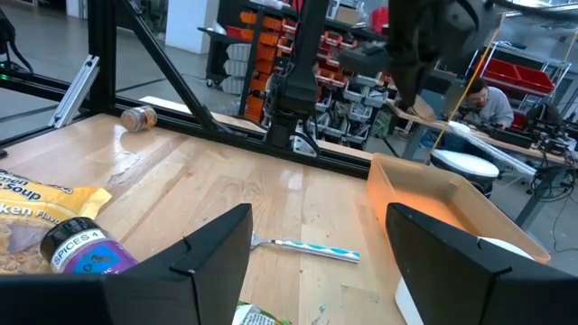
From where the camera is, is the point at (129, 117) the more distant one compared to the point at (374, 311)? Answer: Yes
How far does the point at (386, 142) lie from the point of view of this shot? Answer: The point at (386, 142) sits 3.669 m from the camera.
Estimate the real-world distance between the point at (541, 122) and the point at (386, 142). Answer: The direct distance between the point at (541, 122) and the point at (386, 142) works out to 1.555 m.
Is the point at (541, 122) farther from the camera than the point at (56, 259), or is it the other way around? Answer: Looking at the point at (541, 122) and the point at (56, 259), the one further back is the point at (541, 122).
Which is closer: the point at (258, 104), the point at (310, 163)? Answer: The point at (258, 104) and the point at (310, 163) differ in depth, and the closer of them is the point at (310, 163).
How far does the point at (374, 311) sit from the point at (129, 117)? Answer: The point at (129, 117) and the point at (374, 311) sit about 0.496 m from each other.
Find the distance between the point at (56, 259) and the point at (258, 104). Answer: The direct distance between the point at (56, 259) and the point at (258, 104) works out to 2.438 m.
